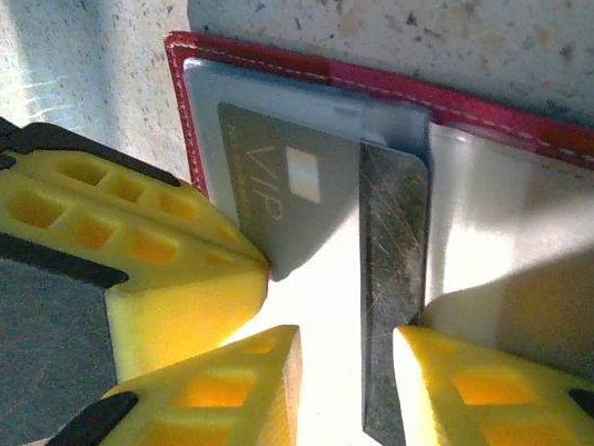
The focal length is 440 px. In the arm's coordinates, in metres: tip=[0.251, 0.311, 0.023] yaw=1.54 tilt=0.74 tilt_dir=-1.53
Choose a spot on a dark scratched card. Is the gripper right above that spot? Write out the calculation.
Dark scratched card: pixel (393, 236)
Going straight down, the gripper lands at: (370, 328)
Error right in the picture: about 0.005 m
Error up in the picture: about 0.027 m
Picture right, in the arm's axes = (cos(yaw), sin(yaw)) = (cos(1.54), sin(1.54)) = (0.031, 1.000)
Picture up, in the arm's axes = (-sin(yaw), cos(yaw)) = (-1.000, 0.031)
Move = error right * picture right + error up * picture up = 0.005 * (0.031, 1.000) + 0.027 * (-1.000, 0.031) = (-0.027, 0.006) m
Target = tip + move = (0.251, 0.311) + (-0.027, 0.006) = (0.224, 0.317) m
Distance to move = sqrt((-0.027)^2 + 0.006^2) = 0.028 m
Lined up (within 0.02 m)? 0.028 >= 0.02, so no
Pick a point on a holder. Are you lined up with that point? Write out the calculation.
Holder: pixel (487, 118)
Going straight down, the gripper lands at: (370, 328)
Error right in the picture: about 0.017 m
Error up in the picture: about 0.053 m
Picture right, in the arm's axes = (cos(yaw), sin(yaw)) = (cos(1.54), sin(1.54)) = (0.031, 1.000)
Picture up, in the arm's axes = (-sin(yaw), cos(yaw)) = (-1.000, 0.031)
Move = error right * picture right + error up * picture up = 0.017 * (0.031, 1.000) + 0.053 * (-1.000, 0.031) = (-0.052, 0.019) m
Target = tip + move = (0.251, 0.311) + (-0.052, 0.019) = (0.199, 0.330) m
Distance to move = sqrt((-0.052)^2 + 0.019^2) = 0.055 m
Lined up (within 0.02 m)? 0.055 >= 0.02, so no
